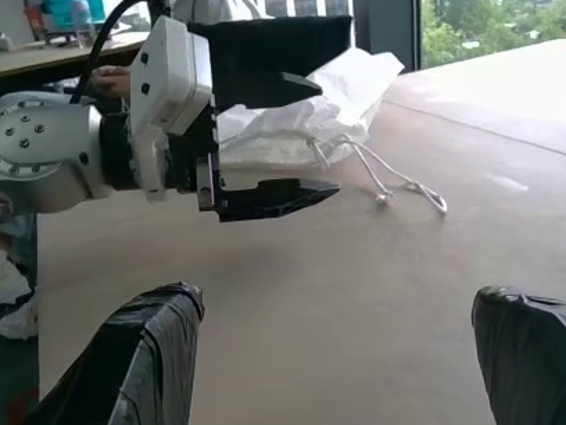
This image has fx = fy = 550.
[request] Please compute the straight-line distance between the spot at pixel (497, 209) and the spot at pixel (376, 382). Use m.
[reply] Around 0.191 m.
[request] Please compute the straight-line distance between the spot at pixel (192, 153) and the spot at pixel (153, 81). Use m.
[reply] Around 0.042 m.
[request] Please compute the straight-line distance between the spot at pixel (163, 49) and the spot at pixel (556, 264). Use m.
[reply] Around 0.239 m.
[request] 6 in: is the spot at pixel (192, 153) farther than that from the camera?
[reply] Yes.
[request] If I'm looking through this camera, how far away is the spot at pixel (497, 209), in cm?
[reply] Around 37.1 cm.
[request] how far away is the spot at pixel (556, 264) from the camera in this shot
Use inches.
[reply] Around 11.8 in.
